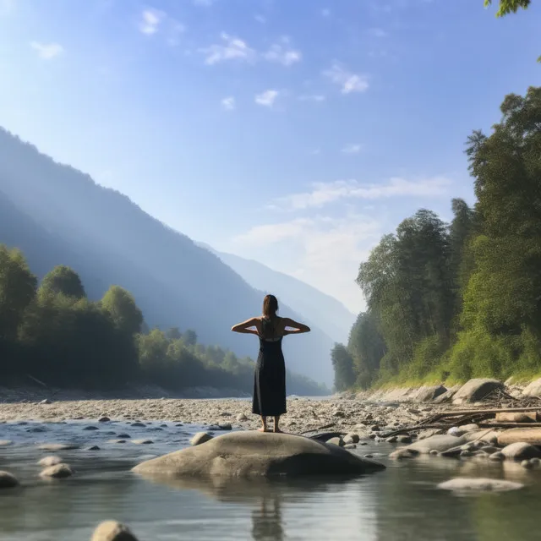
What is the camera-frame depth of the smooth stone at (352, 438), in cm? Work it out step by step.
Opposite edges: (343, 439), (359, 438)
Real size across the view ~ 33.5 cm
Size in the image = sqrt((359 - 343)**2 + (439 - 438)**2) = 16 px
Focal length ~ 620 px
Distance = focal length * real size / size in the image = 620 * 33.5 / 16 = 1298.1 cm
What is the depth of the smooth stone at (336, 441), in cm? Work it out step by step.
Opposite edges: (326, 440), (344, 444)
Real size across the view ~ 34.3 cm
Size in the image = sqrt((344 - 326)**2 + (444 - 440)**2) = 18 px
Distance = focal length * real size / size in the image = 620 * 34.3 / 18 = 1181.4 cm
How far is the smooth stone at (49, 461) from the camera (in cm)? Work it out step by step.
Opposite edges: (37, 463), (61, 459)
Real size across the view ~ 34.9 cm
Size in the image = sqrt((61 - 37)**2 + (463 - 459)**2) = 24 px
Distance = focal length * real size / size in the image = 620 * 34.9 / 24 = 901.6 cm
